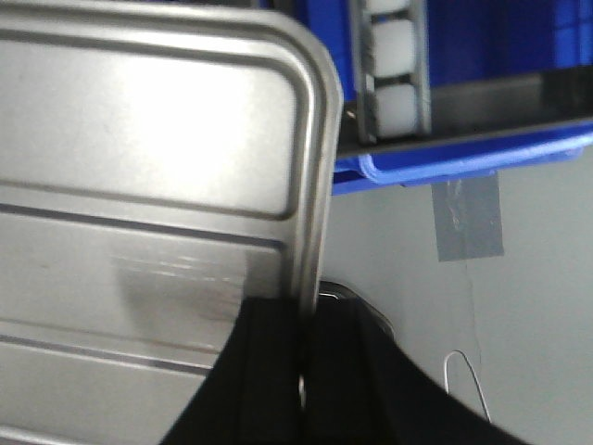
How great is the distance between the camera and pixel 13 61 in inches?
4.62

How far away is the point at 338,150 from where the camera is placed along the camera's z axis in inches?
12.39

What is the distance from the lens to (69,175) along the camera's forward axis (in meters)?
0.125

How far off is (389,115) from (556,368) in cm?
98.0

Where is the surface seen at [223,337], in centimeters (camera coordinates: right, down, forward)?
(-2.1, 3.9, 13.4)

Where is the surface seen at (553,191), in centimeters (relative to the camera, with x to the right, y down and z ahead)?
(55.6, -3.2, 99.5)

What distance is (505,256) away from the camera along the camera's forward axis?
100.4 cm

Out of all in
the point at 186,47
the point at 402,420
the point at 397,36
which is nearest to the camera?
the point at 402,420

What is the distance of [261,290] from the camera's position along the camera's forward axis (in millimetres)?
124

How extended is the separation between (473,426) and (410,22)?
0.253m

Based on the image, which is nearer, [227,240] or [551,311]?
[227,240]

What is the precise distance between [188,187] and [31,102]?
4.6cm

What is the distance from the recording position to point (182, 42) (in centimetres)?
11.0

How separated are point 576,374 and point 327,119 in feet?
3.841

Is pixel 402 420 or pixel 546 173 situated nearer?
pixel 402 420

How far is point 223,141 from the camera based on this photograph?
0.386ft

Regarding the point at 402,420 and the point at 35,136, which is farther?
the point at 35,136

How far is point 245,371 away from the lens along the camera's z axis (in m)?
0.083

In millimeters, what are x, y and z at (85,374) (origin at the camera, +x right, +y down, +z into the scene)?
(-66, 53, 144)

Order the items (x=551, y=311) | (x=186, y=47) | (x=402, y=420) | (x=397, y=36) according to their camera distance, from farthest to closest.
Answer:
1. (x=551, y=311)
2. (x=397, y=36)
3. (x=186, y=47)
4. (x=402, y=420)

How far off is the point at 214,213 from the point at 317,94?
1.63 inches

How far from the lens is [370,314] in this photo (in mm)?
102

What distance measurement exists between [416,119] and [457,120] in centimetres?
3.6
